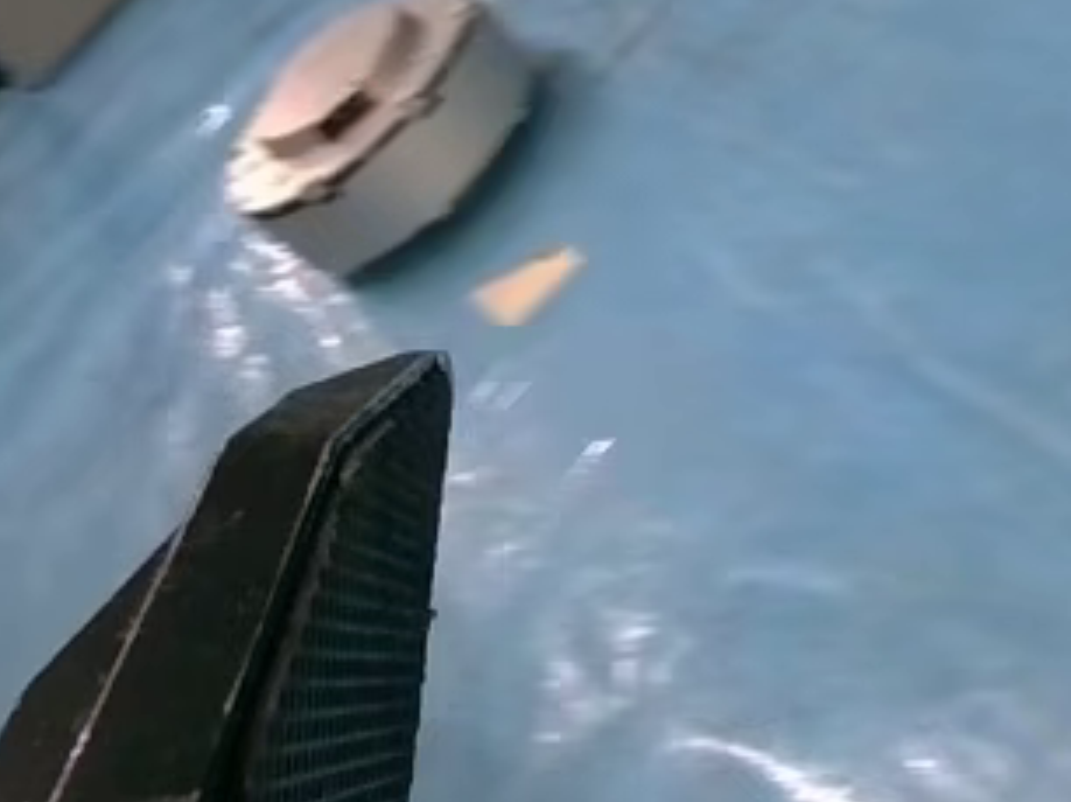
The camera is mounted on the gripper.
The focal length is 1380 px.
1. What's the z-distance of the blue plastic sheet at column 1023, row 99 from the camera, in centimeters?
25.5 centimeters
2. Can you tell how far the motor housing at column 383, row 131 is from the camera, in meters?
0.329 meters
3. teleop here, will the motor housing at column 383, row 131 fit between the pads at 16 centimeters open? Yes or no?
yes
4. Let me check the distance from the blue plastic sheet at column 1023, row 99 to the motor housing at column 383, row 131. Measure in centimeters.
15.2 centimeters
